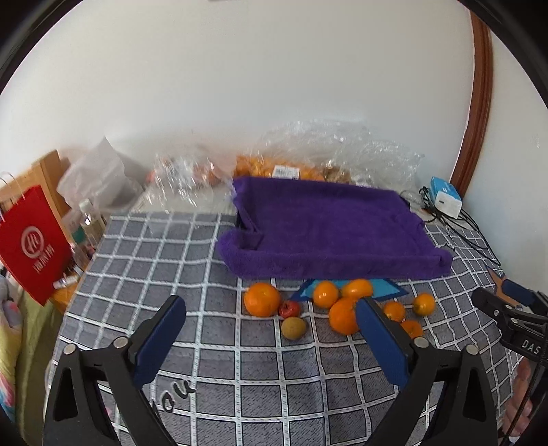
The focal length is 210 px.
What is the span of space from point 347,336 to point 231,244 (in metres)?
0.17

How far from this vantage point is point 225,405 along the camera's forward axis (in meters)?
0.14

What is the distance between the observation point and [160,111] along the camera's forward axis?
43.2 cm

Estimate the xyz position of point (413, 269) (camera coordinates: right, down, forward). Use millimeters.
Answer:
(216, 47, 263)

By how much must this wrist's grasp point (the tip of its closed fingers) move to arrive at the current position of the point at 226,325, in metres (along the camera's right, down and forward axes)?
(-0.047, 0.059, 0.081)

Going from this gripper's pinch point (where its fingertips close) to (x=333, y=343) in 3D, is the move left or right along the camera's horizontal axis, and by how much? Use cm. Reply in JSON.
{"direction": "right", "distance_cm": 6.7}

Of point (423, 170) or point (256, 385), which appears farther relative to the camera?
point (423, 170)

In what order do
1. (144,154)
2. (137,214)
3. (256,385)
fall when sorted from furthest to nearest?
(144,154) > (137,214) > (256,385)

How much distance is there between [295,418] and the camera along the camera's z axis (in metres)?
0.14

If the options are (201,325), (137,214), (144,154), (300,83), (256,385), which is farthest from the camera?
(144,154)

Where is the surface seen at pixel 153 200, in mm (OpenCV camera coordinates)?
(-210, -68, 331)

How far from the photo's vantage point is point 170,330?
0.274 ft

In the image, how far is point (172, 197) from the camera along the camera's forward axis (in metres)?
0.35

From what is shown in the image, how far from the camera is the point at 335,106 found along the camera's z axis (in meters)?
0.44

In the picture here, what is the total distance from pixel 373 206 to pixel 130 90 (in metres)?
0.70

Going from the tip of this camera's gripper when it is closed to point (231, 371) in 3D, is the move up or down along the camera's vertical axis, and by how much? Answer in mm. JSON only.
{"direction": "down", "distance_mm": 94}

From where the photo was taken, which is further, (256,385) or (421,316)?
(421,316)

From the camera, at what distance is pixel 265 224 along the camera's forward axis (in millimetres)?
341

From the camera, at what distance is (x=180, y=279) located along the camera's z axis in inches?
9.94

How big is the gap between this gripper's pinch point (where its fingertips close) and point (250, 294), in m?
0.09

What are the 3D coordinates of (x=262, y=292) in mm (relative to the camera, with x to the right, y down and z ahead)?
(-9, 57, 219)

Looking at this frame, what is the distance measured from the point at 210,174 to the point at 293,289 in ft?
0.87

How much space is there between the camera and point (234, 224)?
33.4 cm

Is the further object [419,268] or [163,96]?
[163,96]

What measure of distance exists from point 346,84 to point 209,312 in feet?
1.85

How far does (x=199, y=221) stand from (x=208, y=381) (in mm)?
245

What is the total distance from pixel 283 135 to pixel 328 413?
19.55 inches
